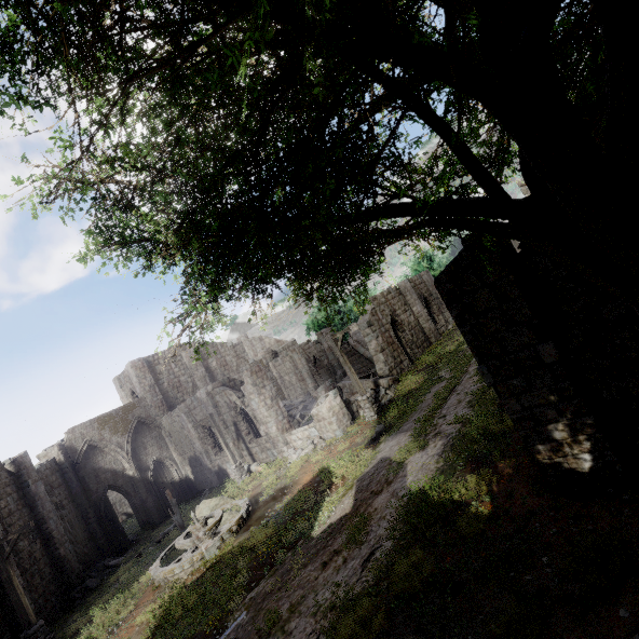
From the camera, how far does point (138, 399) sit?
30629mm

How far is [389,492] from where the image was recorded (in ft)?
31.8

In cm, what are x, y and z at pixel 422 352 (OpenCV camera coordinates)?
(803, 262, 2694)

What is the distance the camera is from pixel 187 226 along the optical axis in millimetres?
4303

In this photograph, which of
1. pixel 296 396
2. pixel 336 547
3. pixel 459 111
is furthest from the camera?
pixel 296 396

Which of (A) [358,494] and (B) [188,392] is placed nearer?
(A) [358,494]

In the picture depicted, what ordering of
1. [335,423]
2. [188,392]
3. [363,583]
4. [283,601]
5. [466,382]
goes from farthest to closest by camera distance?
[188,392], [335,423], [466,382], [283,601], [363,583]

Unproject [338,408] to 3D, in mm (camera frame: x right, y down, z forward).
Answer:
(1007, 4746, 18238)

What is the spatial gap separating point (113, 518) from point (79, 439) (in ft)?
21.1

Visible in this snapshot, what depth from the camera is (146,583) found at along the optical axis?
44.3 ft

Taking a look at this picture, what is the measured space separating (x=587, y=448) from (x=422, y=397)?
10191mm

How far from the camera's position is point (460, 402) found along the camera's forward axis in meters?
13.2

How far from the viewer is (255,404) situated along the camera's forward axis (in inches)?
840

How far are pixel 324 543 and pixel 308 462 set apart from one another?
25.1 feet

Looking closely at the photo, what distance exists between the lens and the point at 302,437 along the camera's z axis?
64.9 feet

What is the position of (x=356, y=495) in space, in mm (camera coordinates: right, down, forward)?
(1139, 5396, 10501)

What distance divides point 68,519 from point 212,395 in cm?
1175

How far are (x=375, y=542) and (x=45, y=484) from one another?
79.2 feet

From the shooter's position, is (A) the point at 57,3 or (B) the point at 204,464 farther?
(B) the point at 204,464

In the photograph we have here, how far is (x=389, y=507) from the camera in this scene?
29.4ft

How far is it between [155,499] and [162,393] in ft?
29.5

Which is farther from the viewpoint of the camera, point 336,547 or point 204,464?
point 204,464

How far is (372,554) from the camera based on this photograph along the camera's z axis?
761 cm
